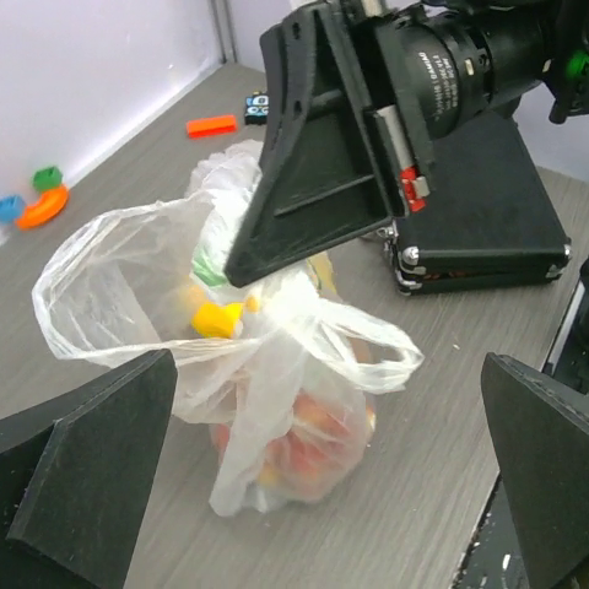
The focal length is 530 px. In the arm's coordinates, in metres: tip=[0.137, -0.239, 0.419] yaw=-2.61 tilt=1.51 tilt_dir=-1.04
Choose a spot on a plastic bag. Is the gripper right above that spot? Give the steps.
Plastic bag: at (280, 379)
Going straight down, the gripper lands at: (341, 587)
Offset right in the picture ≈ -0.025 m
Offset up in the picture ≈ 0.045 m
Picture right, in the arm's axes = (cos(yaw), sin(yaw)) = (cos(-2.61), sin(-2.61)) = (-0.862, -0.507)
Picture up, in the arm's axes = (-sin(yaw), cos(yaw)) = (0.507, -0.862)
Move = offset right × picture right + offset up × picture up = -0.025 × (-0.862, -0.507) + 0.045 × (0.507, -0.862) = (0.044, -0.026) m
New position = tip + move = (0.137, -0.239) + (0.044, -0.026) = (0.181, -0.265) m
Distance to move = √(0.044² + (-0.026)²) = 0.051 m
Lined up (within 0.02 m)? 0.051 ≥ 0.02, so no
